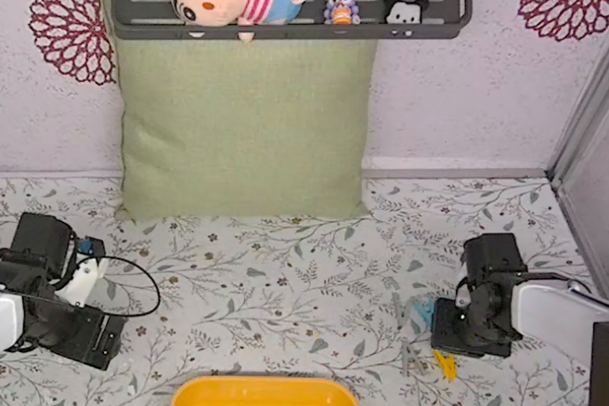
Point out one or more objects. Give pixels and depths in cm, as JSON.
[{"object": "black white mouse figure", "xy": [397, 11], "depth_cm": 93.6}, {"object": "small blue bunny figure", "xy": [342, 9], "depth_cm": 91.5}, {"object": "green square pillow", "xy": [211, 128], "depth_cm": 103.4}]
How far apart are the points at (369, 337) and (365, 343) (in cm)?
1.0
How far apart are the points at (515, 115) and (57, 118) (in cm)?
79.9
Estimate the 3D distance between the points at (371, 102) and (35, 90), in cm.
57.3
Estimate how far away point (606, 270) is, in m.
1.164
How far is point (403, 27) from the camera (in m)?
0.936
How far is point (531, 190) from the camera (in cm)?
122.4
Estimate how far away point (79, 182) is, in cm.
123.8
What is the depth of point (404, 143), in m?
1.256
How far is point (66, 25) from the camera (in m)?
1.066
